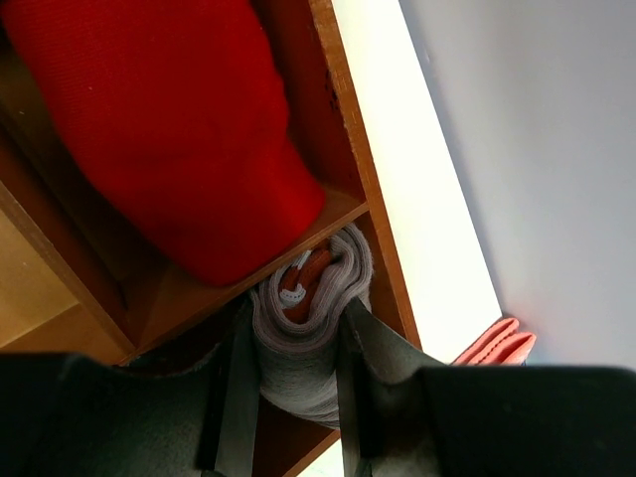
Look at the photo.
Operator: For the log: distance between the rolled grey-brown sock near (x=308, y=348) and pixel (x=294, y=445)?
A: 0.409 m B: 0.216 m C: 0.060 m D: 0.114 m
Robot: C
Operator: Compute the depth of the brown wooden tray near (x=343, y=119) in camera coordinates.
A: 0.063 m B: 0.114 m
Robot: B
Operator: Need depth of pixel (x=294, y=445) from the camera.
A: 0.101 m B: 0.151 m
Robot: B
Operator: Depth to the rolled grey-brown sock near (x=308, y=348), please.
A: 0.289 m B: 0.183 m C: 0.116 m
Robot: C
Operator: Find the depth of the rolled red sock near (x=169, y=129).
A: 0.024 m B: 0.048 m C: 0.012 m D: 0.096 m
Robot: D
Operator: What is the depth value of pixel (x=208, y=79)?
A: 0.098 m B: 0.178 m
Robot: A
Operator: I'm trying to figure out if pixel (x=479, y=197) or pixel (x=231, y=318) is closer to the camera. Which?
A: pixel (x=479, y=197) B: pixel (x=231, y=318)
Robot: B
